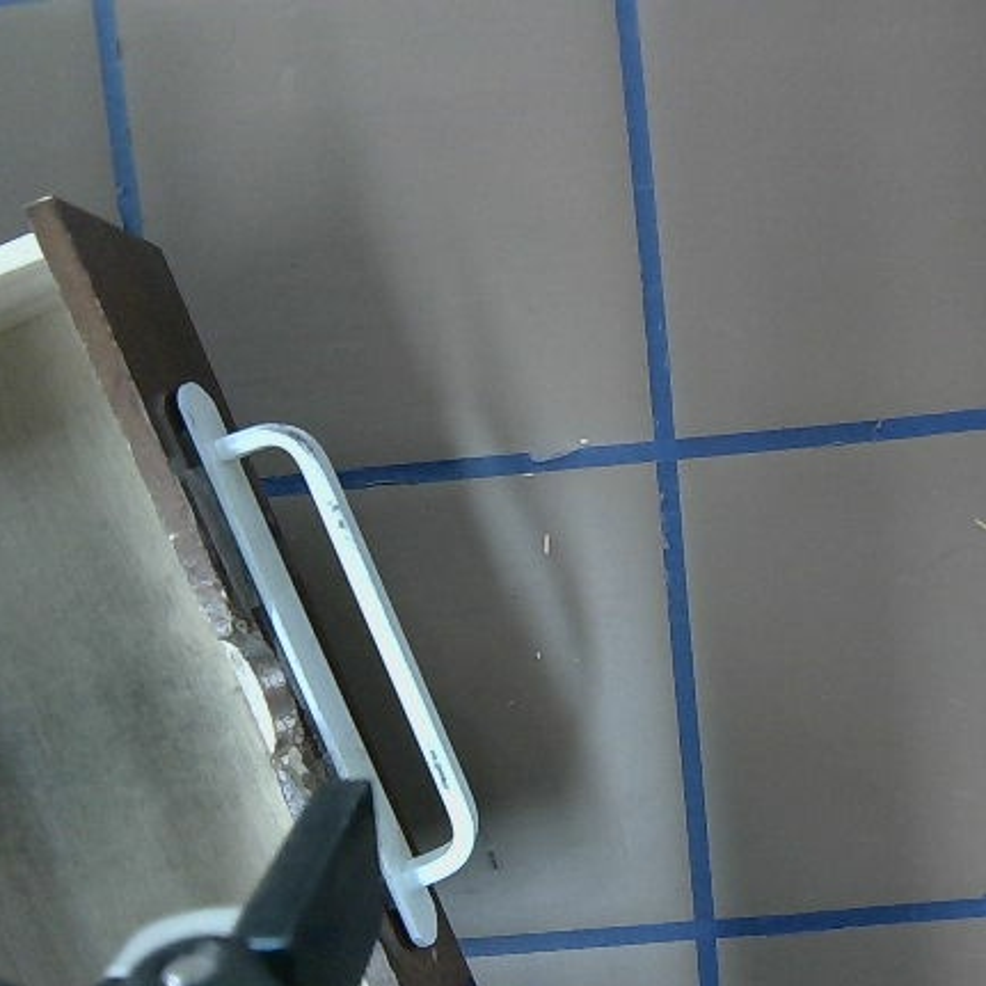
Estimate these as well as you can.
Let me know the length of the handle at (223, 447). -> 162 mm
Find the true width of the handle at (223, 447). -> 37 mm
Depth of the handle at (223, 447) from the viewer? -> 347 mm
